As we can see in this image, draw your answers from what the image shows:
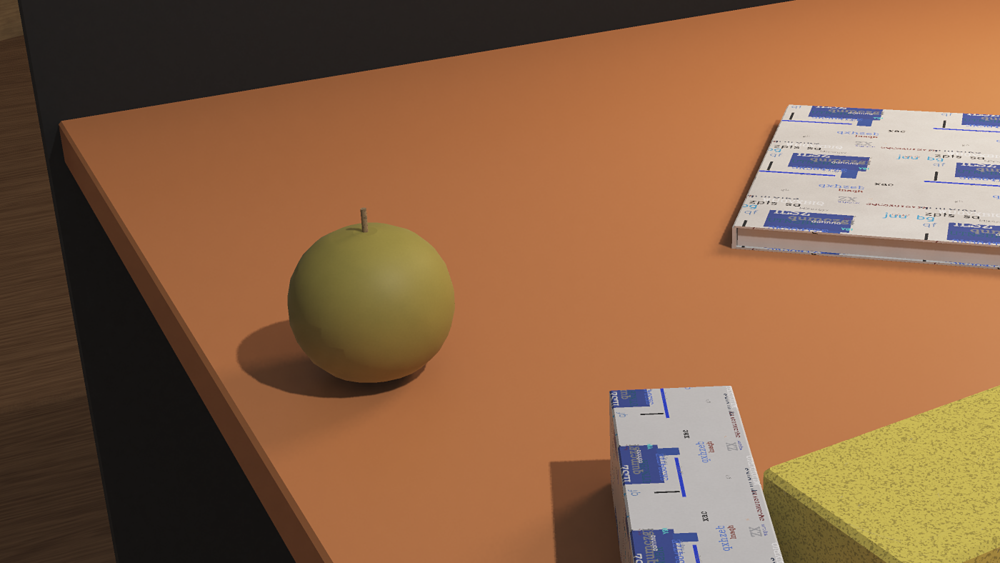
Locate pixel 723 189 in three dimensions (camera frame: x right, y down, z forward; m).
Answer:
(0.122, -0.050, 0.843)

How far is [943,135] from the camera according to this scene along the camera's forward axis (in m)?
0.871

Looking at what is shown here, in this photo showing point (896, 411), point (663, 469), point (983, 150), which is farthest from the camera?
point (983, 150)

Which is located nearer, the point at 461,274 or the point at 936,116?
the point at 461,274

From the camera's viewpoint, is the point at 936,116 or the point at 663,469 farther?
the point at 936,116

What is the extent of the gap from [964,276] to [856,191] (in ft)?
0.300

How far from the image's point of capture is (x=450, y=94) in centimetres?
102.6

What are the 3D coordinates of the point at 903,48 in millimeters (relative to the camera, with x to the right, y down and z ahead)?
(283, -163, 1076)

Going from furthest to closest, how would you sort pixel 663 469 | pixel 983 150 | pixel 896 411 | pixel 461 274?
pixel 983 150 → pixel 461 274 → pixel 896 411 → pixel 663 469

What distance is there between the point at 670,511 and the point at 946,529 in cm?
8.4

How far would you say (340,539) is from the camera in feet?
1.793

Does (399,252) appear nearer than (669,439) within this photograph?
No

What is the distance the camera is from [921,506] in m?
0.481

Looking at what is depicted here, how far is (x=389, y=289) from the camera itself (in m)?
0.618

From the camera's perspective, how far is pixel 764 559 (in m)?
0.456

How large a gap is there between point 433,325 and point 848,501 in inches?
8.13

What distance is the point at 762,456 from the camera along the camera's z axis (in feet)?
1.921

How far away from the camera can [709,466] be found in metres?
0.506

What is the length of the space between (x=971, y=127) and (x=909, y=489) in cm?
44.2

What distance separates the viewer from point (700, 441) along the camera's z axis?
52.1 centimetres

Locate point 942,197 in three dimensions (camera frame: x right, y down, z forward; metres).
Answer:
(0.226, -0.043, 0.785)

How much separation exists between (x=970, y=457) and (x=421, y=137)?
507mm

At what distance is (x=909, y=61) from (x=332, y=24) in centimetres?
39.6
